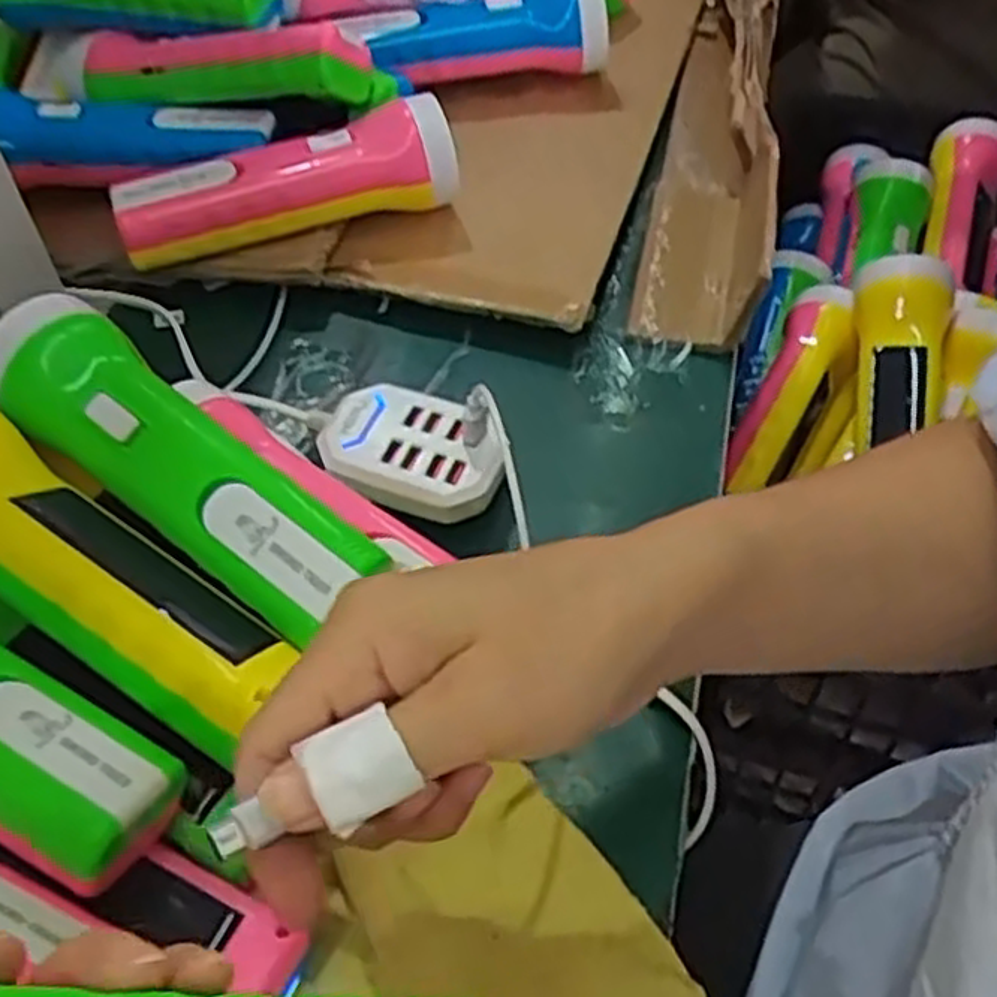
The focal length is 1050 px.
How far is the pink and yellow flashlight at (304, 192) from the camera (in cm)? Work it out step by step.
Endpoints: (122, 243), (453, 143)
Actual span ≈ 16.7 cm
Apparent span = √((453 - 122)² + (243 - 143)²) = 346 px
Depth = focal length · actual span / apparent span = 1050 · 16.7 / 346 = 50.7 cm
